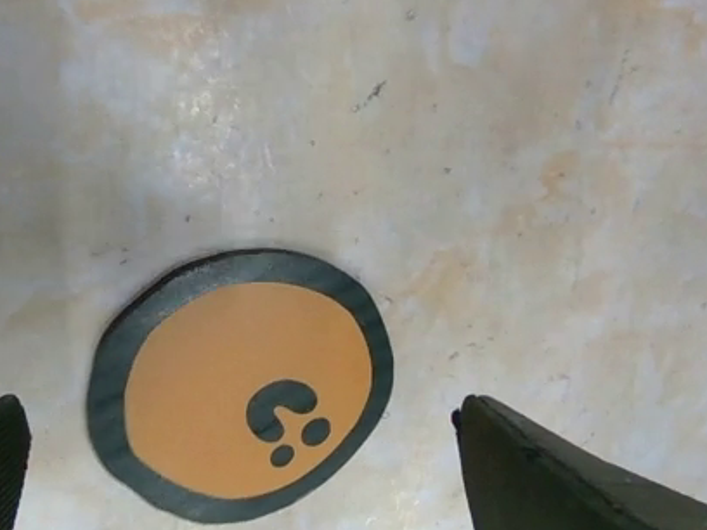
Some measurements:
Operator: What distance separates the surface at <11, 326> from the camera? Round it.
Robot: 0.16 metres.
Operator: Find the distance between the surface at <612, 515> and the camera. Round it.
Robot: 0.09 metres.
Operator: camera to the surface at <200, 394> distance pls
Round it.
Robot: 0.19 metres.
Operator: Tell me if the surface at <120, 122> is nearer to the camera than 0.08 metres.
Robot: No.
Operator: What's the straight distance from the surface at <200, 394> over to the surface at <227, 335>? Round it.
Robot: 0.02 metres.
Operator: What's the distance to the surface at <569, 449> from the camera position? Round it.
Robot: 0.12 metres.
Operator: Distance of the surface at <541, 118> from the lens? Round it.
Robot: 0.23 metres.
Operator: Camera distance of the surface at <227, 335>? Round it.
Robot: 0.19 metres.
